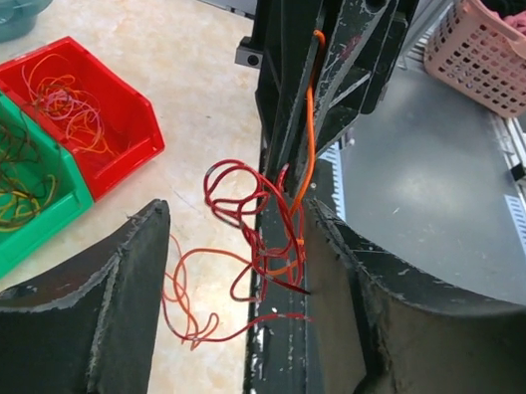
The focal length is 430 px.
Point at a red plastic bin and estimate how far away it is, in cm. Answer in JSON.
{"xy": [62, 58], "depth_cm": 52.4}
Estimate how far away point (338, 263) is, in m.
0.098
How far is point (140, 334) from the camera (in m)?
0.107
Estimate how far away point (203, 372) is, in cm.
44.0
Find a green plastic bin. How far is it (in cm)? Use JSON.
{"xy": [3, 249], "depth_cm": 39.8}
